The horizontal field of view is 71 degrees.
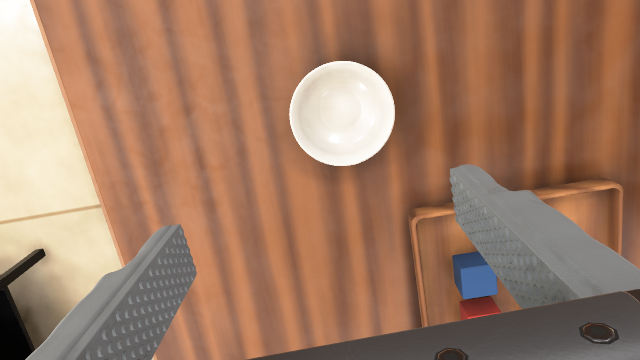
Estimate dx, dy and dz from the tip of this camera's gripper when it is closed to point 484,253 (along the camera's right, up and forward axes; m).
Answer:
(0.056, -0.007, -0.033)

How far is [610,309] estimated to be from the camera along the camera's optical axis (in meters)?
0.067

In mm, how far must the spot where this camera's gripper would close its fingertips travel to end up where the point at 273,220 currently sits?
323

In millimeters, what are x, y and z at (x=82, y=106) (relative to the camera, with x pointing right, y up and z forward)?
(-246, 76, 465)

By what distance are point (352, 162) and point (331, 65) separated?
0.095 meters

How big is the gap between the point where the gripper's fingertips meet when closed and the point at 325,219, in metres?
0.318

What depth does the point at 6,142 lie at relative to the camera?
1276 mm

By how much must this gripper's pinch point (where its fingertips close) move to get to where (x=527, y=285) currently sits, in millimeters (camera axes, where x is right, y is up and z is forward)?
(53, -9, -71)

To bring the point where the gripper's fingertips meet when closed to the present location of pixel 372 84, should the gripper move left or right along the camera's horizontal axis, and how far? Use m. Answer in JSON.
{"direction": "right", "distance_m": 0.052}

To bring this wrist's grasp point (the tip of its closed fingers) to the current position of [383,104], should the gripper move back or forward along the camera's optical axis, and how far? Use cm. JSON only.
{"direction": "forward", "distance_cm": 25.6}

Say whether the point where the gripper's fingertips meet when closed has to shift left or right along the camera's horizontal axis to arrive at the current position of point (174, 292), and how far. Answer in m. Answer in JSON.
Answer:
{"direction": "left", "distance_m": 0.053}

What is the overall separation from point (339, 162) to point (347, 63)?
0.095 meters

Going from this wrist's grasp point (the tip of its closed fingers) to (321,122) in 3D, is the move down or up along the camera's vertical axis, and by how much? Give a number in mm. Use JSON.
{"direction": "up", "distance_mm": 77}

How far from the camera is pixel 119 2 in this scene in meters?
0.435

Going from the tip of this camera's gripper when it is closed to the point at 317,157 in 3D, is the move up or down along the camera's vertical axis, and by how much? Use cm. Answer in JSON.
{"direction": "up", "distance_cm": 4.0}

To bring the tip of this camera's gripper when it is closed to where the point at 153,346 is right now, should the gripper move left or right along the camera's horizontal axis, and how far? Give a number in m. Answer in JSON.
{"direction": "left", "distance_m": 0.052}

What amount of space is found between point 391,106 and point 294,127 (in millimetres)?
94

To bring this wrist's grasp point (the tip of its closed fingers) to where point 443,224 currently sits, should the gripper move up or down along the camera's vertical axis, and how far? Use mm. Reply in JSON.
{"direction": "down", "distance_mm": 32}

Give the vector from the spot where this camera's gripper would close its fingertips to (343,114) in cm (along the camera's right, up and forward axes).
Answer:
(2.5, 8.5, 27.5)

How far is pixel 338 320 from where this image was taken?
21.32 inches
